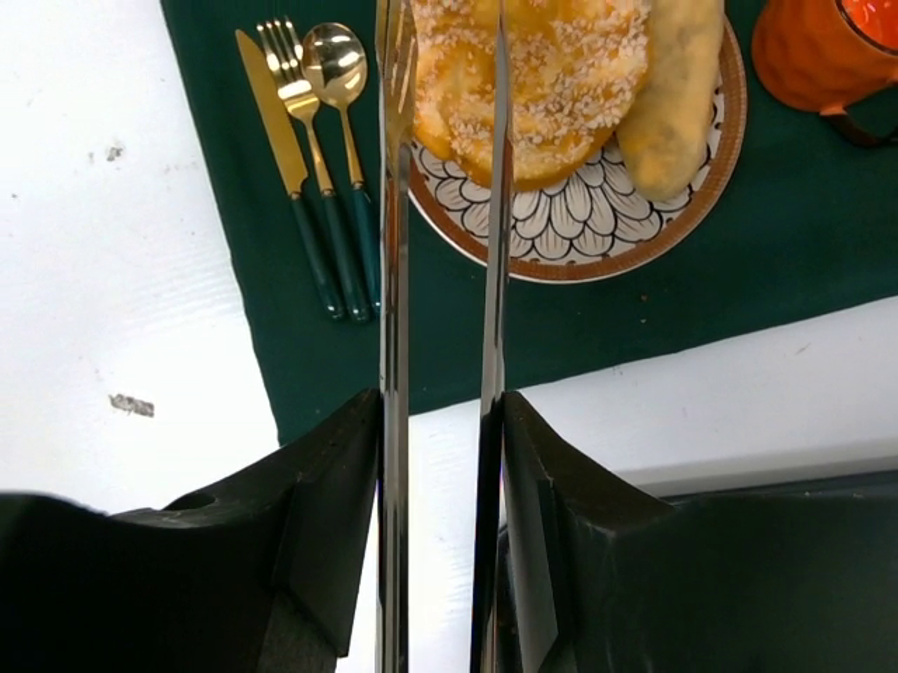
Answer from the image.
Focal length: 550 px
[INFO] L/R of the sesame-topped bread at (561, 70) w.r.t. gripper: right
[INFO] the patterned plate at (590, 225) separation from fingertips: 9 in
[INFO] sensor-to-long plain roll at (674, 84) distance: 11 in
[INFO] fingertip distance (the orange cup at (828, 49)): 11 in
